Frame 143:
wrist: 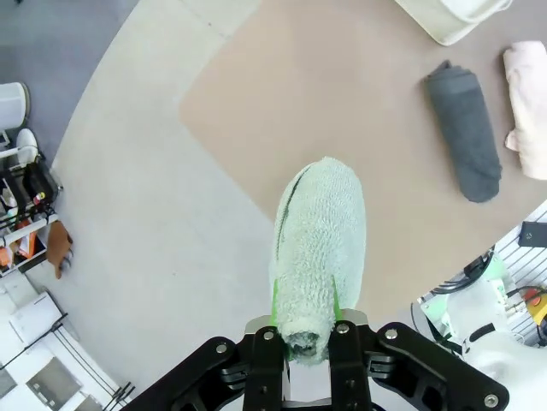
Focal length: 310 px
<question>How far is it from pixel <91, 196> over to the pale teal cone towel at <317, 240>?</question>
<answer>About 222.3 centimeters</answer>
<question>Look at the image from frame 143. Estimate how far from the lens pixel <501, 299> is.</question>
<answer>About 54.0 centimeters</answer>
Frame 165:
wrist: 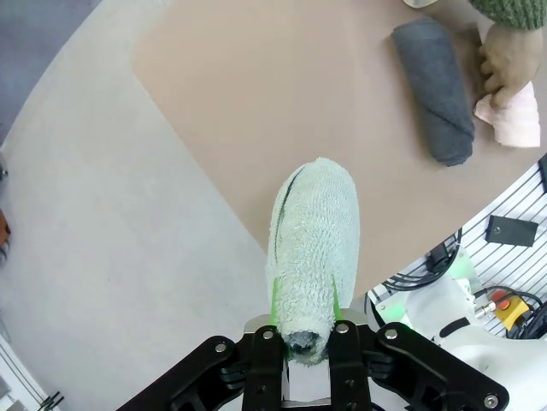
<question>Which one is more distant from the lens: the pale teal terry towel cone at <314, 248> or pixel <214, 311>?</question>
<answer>Pixel <214, 311></answer>
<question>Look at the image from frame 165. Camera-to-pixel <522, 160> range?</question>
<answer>About 40.3 centimeters</answer>
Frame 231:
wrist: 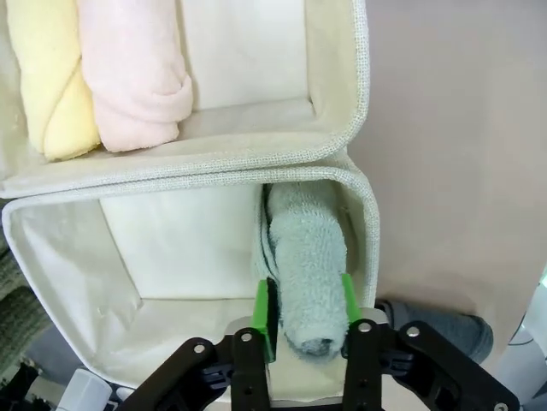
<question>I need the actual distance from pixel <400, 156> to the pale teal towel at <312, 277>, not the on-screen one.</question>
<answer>About 20.2 centimeters</answer>
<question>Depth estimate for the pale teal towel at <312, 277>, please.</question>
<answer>About 12.6 centimeters</answer>
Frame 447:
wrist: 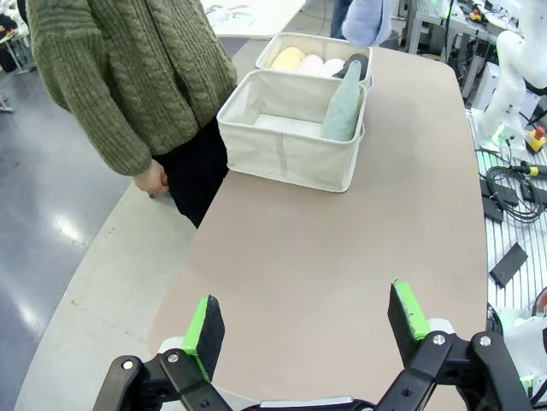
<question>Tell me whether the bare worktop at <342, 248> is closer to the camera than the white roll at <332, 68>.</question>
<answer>Yes</answer>
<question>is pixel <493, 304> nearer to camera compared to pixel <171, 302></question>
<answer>No</answer>
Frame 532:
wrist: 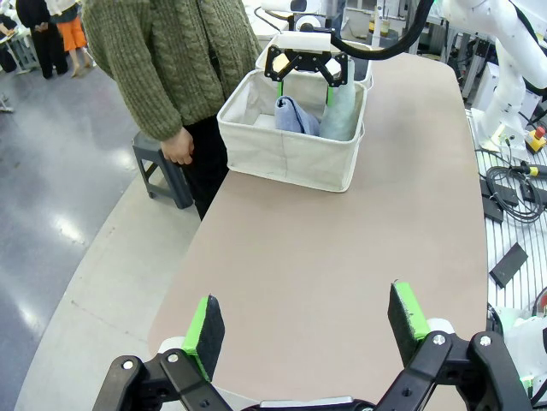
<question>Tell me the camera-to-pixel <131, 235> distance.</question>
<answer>About 163.7 centimeters</answer>
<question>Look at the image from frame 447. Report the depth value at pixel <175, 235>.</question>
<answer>About 162.2 centimeters</answer>
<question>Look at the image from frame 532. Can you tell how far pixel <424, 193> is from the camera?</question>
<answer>About 63.1 centimeters</answer>
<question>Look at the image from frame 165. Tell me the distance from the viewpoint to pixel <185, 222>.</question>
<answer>About 147.2 centimeters</answer>
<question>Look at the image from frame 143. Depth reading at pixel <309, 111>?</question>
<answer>About 49.7 centimeters</answer>
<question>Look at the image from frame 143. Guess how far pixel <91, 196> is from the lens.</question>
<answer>About 194.3 centimeters</answer>
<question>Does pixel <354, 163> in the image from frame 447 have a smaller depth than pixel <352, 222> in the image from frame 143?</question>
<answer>No</answer>
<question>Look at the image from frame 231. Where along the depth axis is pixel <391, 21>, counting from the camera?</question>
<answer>About 22.2 centimeters</answer>
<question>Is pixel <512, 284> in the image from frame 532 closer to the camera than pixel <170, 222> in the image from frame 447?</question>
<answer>Yes</answer>
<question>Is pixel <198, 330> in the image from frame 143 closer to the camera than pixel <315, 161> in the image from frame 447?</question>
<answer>No</answer>
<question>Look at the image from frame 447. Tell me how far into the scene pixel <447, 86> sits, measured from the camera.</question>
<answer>About 87.6 centimeters</answer>
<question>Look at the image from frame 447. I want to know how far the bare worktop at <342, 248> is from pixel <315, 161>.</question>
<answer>About 17.4 centimeters</answer>
